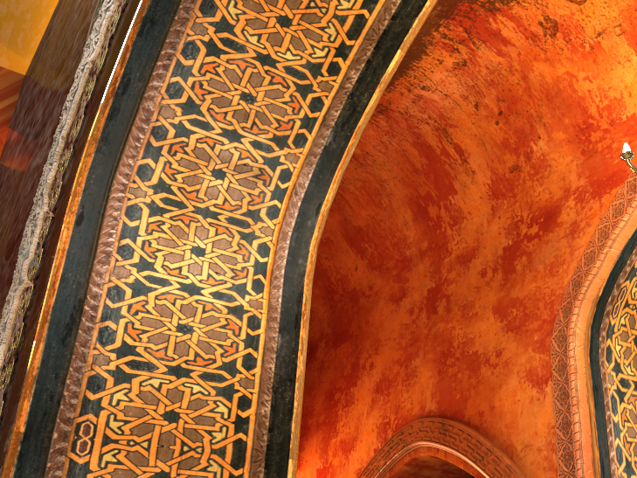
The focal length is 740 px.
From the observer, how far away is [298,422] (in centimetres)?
360

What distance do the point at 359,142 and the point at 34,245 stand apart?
3.74 metres

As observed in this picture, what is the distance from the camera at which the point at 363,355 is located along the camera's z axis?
7375 mm

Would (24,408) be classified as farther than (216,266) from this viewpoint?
No

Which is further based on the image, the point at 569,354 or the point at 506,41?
the point at 506,41

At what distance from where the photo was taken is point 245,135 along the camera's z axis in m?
3.78

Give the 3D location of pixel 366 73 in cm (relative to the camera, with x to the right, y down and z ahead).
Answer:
(23, -82, 378)

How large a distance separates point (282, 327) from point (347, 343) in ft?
13.3

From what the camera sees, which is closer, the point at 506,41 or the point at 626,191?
the point at 626,191

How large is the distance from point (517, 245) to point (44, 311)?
356 centimetres

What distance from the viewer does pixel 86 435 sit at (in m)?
3.17

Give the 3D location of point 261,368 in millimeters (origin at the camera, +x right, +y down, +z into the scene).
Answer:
(-244, 607, 3623)

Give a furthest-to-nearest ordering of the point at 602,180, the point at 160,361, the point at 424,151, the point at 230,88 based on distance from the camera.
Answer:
the point at 424,151
the point at 602,180
the point at 230,88
the point at 160,361

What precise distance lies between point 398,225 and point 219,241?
3.47 meters

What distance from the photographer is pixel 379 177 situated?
694cm

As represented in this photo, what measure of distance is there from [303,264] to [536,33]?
8.44 feet

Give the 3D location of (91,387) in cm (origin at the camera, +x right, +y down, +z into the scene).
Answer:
(-87, 60, 325)

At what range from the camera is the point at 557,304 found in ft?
16.8

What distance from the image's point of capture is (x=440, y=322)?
20.9 ft

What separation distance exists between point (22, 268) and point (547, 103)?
3.68 m

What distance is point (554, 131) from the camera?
17.8ft

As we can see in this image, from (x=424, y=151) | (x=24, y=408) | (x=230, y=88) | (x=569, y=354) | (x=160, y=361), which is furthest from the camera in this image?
(x=424, y=151)

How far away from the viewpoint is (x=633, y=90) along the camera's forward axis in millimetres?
4842
